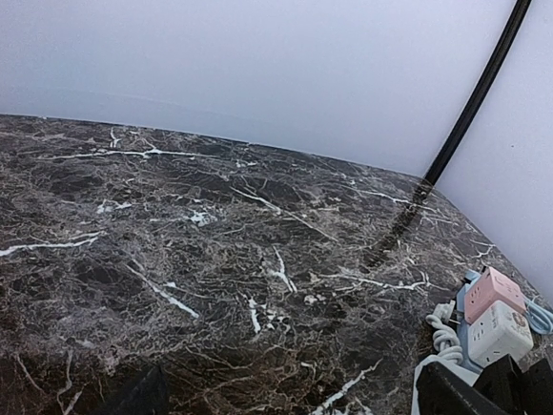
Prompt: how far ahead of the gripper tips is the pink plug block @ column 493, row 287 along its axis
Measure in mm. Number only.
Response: 203

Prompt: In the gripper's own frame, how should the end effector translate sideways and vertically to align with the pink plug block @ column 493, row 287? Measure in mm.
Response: 237 right and 127 down

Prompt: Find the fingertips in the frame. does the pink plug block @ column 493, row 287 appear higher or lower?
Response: higher

